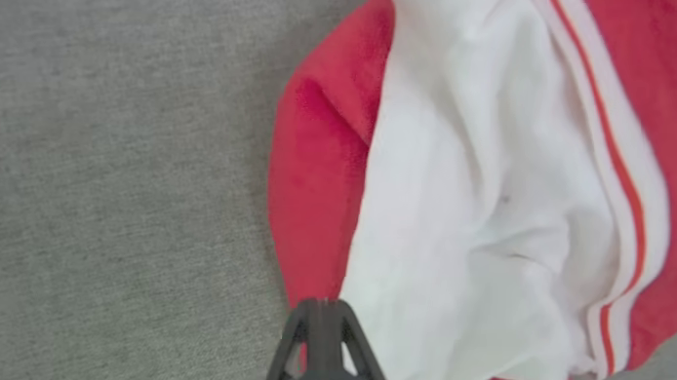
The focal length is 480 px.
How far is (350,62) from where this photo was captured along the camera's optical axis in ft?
0.428

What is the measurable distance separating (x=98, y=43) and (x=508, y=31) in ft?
0.375

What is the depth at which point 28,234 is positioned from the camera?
136 millimetres

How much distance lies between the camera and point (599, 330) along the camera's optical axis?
15.6 centimetres

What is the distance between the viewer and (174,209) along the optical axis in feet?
0.479

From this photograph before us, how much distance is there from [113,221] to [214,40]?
6.3cm

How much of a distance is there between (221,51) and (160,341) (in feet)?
0.304

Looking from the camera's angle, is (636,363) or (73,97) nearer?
(73,97)

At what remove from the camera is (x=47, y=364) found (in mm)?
137

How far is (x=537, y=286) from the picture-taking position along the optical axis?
135mm

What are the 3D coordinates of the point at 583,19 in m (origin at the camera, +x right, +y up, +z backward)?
(0.062, 0.043, -0.125)

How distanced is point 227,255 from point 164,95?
52 mm

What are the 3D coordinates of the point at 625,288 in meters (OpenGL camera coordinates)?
(0.089, -0.031, -0.147)

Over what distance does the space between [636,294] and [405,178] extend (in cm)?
8.9

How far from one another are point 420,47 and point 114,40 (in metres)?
0.089

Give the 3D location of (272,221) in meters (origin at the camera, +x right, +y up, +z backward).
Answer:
(-0.019, -0.009, -0.137)

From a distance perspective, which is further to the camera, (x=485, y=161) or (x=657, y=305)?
(x=657, y=305)

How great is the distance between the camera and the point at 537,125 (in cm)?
12.9

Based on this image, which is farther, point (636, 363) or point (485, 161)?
point (636, 363)

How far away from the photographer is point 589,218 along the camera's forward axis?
13.6 cm

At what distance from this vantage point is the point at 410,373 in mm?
134
